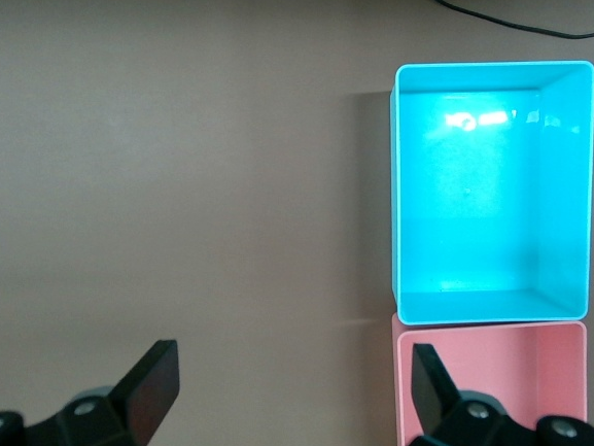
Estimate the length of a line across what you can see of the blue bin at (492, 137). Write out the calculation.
Physical size ≈ 31.9 cm
Opposite edges: (492, 63), (495, 321)
Size in the image = sqrt((495 - 492)^2 + (321 - 63)^2) = 258 px
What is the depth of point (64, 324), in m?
0.607
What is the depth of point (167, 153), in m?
0.587
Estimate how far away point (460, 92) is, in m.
0.575
